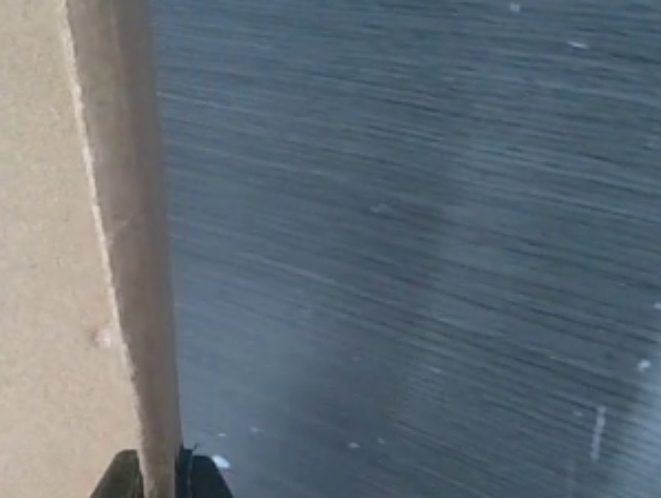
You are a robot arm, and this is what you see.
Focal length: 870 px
Give me the range from the camera to the point at (180, 118). I need it in cm.
Answer: 34 cm
depth of the point at (343, 45)
I need it in cm.
Answer: 30 cm
Tell me if the point at (564, 412) is farther away than the point at (195, 233).
Answer: no
Give the depth of the point at (303, 313) relative to the camera. I need it in cm.
Answer: 32 cm
Length of the straight line joining the point at (343, 45) and the point at (401, 346)? I need it in cm.
Answer: 10 cm
how far apart the point at (297, 434) and the point at (195, 233)
I need it in cm.
Answer: 9 cm
